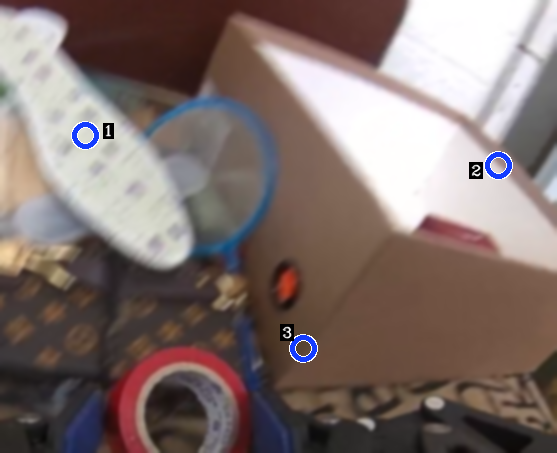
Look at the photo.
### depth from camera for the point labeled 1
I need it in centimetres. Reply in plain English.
About 25.7 centimetres from the camera.

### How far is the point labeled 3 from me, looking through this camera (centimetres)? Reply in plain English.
24.2 centimetres, roughly.

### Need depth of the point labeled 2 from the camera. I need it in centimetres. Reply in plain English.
Estimated at 48.2 centimetres.

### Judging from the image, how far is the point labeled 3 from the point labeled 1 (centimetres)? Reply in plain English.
16.1 centimetres or so.

